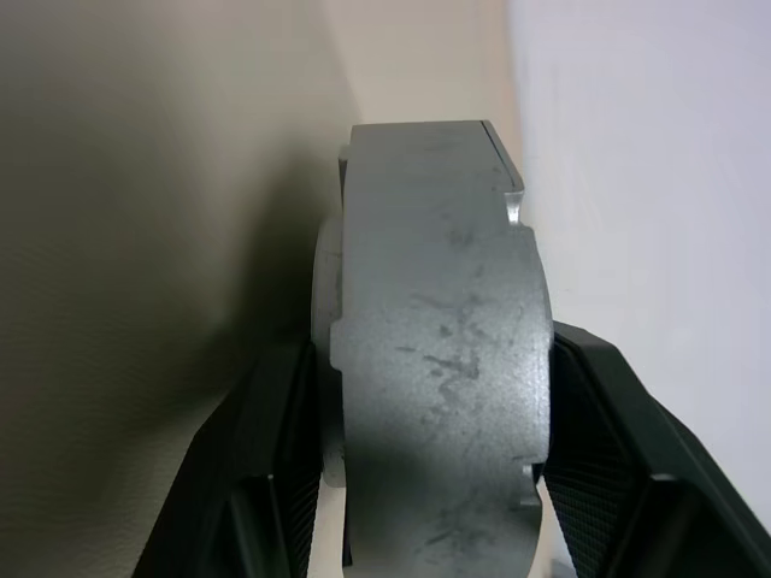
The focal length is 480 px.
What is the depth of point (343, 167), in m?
0.090
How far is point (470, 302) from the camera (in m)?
0.070
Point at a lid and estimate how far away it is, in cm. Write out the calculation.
Pixel: (439, 363)
Endpoints: (330, 349), (549, 349)
Size in the image = 549 - 330 = 219 px
Actual size: about 3.2 cm
Distance = focal length * actual size / size in the image = 480 * 3.2 / 219 = 7.0 cm
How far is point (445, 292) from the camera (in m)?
0.070
